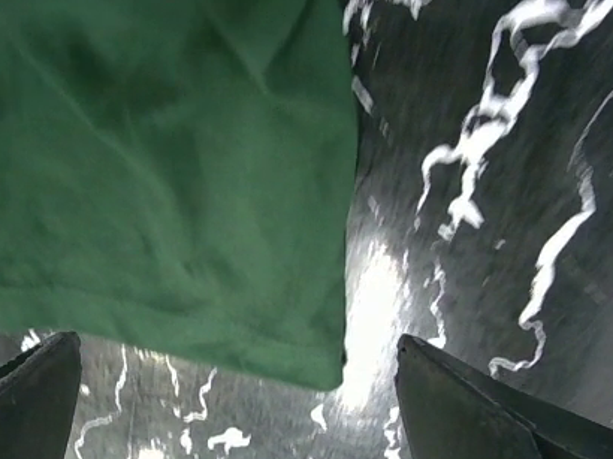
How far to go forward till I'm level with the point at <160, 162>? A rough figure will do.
118 mm
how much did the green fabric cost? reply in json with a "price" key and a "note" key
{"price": null, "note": "can't tell the price from a photo"}
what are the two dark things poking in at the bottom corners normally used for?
gripping and picking things up
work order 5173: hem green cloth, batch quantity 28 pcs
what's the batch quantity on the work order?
28 pcs
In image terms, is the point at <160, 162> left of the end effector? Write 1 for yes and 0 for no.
1
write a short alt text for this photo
a piece of green cloth lies on a shiny black surface with white marble-like veins, with dark gripper fingers at the bottom corners.
